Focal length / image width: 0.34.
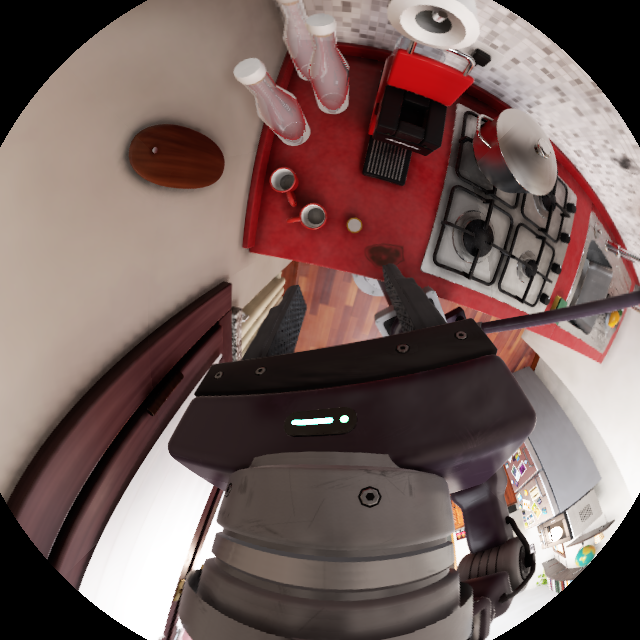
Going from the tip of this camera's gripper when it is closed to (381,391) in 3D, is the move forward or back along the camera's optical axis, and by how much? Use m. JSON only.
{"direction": "back", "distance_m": 0.129}

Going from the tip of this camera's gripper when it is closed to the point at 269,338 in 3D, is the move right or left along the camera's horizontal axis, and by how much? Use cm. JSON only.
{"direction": "left", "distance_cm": 4.7}

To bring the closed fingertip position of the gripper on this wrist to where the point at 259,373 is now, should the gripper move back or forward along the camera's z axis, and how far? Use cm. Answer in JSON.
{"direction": "back", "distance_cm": 10.7}

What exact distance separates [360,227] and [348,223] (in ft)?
0.09

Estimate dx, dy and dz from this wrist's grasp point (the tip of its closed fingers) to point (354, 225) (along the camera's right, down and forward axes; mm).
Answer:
(57, -181, 267)

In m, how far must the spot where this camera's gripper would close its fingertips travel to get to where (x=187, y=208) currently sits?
0.26

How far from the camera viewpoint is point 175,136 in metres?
0.15

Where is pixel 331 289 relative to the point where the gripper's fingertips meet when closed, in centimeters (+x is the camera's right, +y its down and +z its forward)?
(5.9, -17.9, 129.2)

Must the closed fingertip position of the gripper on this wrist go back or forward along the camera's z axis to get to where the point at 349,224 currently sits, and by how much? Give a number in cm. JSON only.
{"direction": "forward", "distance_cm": 26.7}

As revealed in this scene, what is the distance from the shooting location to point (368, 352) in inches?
2.74

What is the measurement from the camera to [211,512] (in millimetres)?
397

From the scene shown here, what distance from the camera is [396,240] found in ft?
1.56

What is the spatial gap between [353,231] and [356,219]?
28mm

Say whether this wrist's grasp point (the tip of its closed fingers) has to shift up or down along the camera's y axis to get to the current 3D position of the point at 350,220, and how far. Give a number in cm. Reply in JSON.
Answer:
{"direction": "up", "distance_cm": 19.1}

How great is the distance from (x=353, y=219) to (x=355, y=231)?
0.091 ft

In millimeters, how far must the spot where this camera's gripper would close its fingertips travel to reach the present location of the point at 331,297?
1326

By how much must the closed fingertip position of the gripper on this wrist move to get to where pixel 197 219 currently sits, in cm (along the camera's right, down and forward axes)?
(-21.2, -13.0, 9.9)

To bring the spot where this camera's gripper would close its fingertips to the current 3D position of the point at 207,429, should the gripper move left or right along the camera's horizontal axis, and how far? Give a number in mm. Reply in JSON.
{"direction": "left", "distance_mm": 55}

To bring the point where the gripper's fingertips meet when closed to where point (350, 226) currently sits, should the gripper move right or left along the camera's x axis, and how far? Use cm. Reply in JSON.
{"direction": "right", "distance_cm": 4.8}

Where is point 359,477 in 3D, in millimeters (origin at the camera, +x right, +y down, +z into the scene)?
(7, 28, 31)
